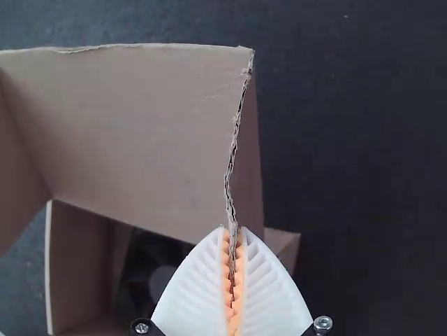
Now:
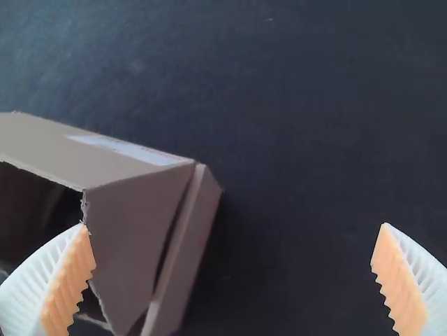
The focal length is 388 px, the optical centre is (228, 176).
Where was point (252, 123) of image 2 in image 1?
[336, 157]
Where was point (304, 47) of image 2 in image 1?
[390, 52]
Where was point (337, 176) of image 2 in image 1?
[427, 218]
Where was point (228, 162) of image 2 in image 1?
[311, 205]
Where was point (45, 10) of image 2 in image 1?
[70, 13]
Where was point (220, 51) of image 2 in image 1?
[290, 61]
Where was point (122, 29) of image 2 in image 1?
[166, 34]
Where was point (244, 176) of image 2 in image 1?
[329, 221]
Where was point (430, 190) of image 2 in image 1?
out of view
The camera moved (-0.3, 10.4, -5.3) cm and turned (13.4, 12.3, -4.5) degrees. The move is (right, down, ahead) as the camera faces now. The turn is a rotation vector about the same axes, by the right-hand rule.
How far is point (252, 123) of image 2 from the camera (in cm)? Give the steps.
Match in image 1: (336, 157)
Lens distortion: small
Corrected for the turn = (336, 157) rotated by (-13.4, -12.3, 4.5) degrees = (248, 253)
Disparity in y = 253 - 123 = 130 px
Pixels from centre = 253 - 176 = 77 px
Depth = (focal length * move down - pixels from centre * move ahead) / disparity = (388 * 10.4 - 77 * (-5.3)) / 130 = (4035.2 - (-408.1)) / 130 = 4443.3 / 130 = 34.2 cm
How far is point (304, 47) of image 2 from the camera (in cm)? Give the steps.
Match in image 1: (390, 52)
Lens distortion: too large to triangulate
Depth: about 35.4 cm
